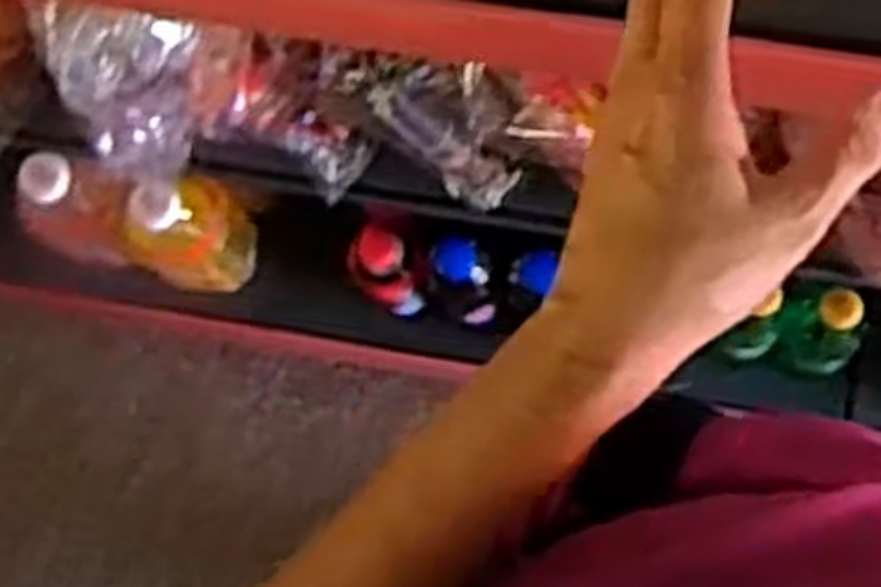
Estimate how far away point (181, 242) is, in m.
1.199
